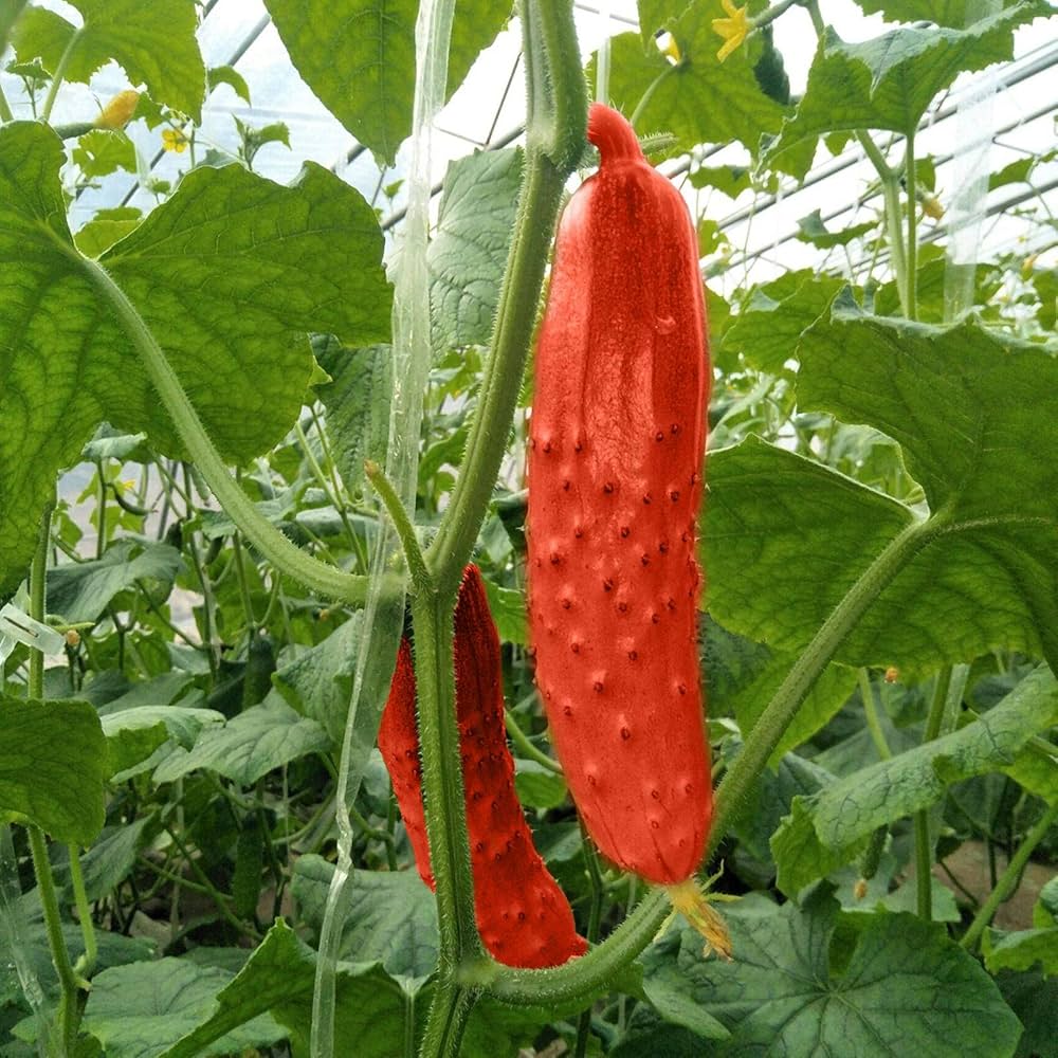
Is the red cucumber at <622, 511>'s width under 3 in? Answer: Yes.
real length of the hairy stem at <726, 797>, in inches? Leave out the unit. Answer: 6.5
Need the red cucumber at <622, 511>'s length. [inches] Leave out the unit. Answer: 7.2
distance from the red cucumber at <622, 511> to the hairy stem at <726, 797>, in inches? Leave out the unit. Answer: 3.7
